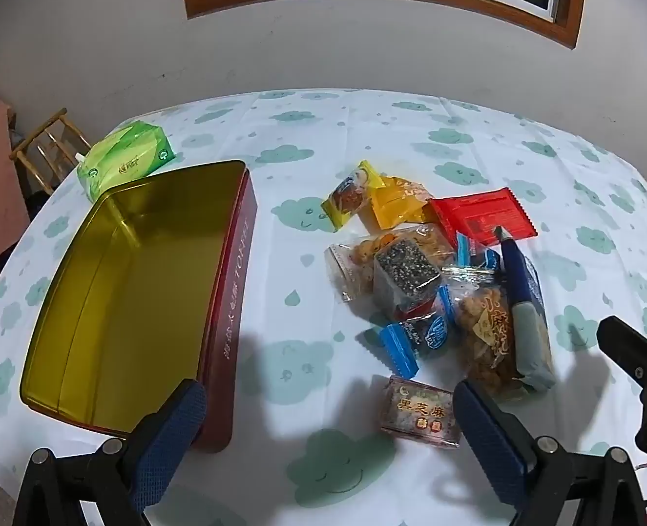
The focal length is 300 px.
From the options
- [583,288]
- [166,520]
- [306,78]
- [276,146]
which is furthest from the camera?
[306,78]

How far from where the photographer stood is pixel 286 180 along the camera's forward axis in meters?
0.329

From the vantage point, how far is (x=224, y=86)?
1075 millimetres

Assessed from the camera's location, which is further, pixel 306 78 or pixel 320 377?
pixel 306 78

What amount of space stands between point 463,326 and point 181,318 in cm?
21.3

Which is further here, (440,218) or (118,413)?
(440,218)

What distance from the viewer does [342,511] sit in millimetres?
127

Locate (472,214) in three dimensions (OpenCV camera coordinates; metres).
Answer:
(0.134, -0.046, 0.246)

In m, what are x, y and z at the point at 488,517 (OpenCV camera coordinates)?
(0.100, 0.149, 0.110)

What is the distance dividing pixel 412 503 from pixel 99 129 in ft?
6.153

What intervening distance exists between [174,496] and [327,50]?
127.0 centimetres

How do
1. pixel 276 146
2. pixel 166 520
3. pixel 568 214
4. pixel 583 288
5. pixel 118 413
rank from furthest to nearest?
pixel 276 146 → pixel 568 214 → pixel 583 288 → pixel 118 413 → pixel 166 520

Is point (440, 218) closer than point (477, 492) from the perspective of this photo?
No

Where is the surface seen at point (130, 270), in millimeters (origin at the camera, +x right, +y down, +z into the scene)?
(-201, 2, 266)

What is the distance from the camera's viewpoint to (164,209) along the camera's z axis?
294mm

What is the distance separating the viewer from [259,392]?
18.1 cm

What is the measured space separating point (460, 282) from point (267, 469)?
0.181 metres

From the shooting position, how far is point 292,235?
0.270m

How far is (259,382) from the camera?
185 millimetres

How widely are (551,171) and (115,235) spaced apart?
572 millimetres

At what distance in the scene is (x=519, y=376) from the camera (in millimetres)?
149

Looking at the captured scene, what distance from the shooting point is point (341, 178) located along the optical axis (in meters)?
0.322

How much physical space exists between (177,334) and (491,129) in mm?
519
